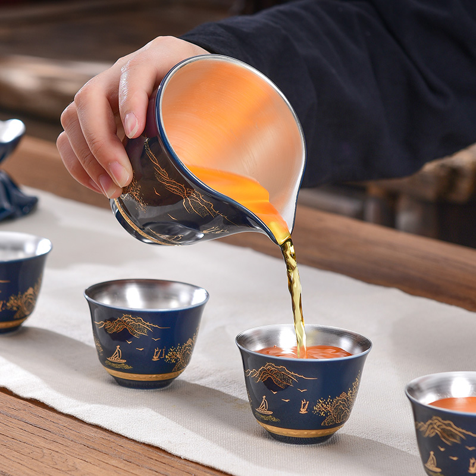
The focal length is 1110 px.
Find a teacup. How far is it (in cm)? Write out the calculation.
Pixel: (302, 381)
Opposite edges: (245, 375), (358, 387)
Apparent span = sqrt((358 - 245)^2 + (387 - 375)^2) = 114 px
Actual span: about 5.2 cm
Distance from the camera = focal length * actual span / apparent span = 1110 * 5.2 / 114 = 50.6 cm
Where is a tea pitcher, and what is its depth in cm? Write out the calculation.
Pixel: (212, 142)
Opposite edges: (141, 238), (269, 81)
Apparent span = sqrt((269 - 141)^2 + (238 - 81)^2) = 203 px
Actual span: about 10.4 cm
Distance from the camera = focal length * actual span / apparent span = 1110 * 10.4 / 203 = 56.9 cm
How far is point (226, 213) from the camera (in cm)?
52.0
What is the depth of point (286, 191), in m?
0.580
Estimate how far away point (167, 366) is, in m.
0.568
